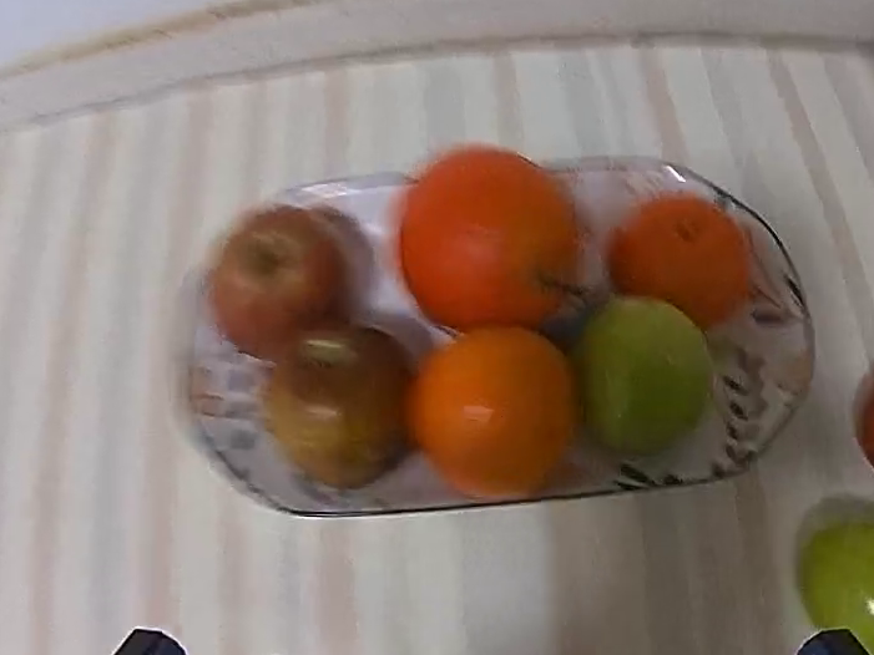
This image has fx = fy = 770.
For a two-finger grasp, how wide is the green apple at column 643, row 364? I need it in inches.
Around 2.0in

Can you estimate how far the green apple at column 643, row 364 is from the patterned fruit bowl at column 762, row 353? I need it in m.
Around 0.081m

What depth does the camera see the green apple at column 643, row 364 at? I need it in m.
Around 0.276m

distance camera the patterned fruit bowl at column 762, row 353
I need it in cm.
Around 32.4cm

